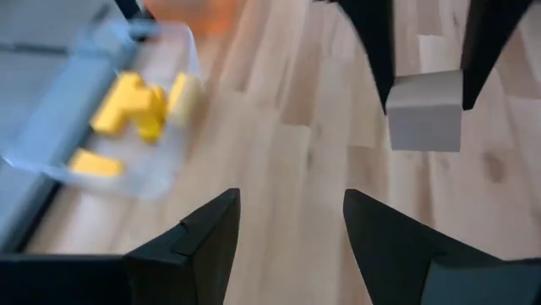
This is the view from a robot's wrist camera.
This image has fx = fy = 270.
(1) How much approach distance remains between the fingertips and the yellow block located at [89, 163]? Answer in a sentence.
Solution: The approach depth from the fingertips to the yellow block located at [89, 163] is about 18.9 centimeters.
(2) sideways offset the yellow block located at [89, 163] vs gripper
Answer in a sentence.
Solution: The lateral move that lines the hand up with the yellow block located at [89, 163] is 21.9 centimeters left.
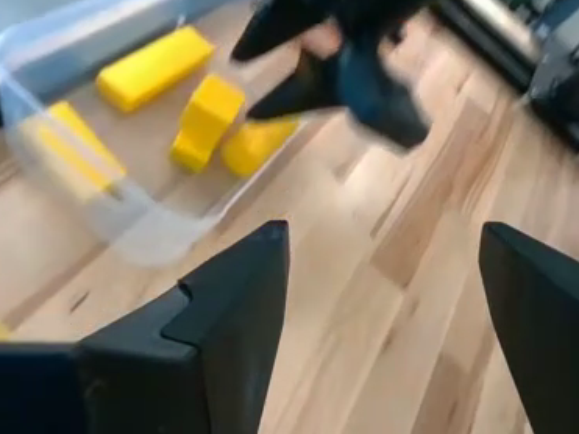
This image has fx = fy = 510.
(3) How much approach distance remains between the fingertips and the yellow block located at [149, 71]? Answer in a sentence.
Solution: The approach depth from the fingertips to the yellow block located at [149, 71] is about 25.3 centimeters.
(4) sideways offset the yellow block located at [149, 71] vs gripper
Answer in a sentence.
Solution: The lateral move that lines the hand up with the yellow block located at [149, 71] is 14.9 centimeters left.
